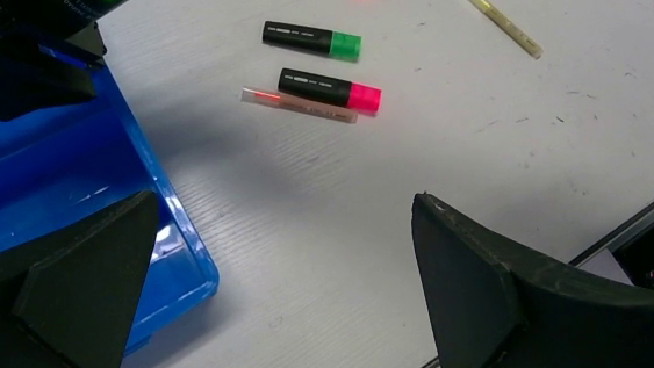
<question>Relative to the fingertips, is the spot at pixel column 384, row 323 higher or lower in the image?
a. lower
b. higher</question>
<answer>a</answer>
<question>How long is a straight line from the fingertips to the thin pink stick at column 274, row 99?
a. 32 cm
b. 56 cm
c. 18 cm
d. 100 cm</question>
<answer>a</answer>
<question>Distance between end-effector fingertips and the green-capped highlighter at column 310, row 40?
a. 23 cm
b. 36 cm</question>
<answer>b</answer>
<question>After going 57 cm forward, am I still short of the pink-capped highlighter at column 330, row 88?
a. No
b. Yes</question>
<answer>a</answer>
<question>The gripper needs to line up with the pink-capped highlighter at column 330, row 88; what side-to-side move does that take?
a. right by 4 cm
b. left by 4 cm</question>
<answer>a</answer>
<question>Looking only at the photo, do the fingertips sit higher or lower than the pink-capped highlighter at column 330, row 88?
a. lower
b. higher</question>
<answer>a</answer>
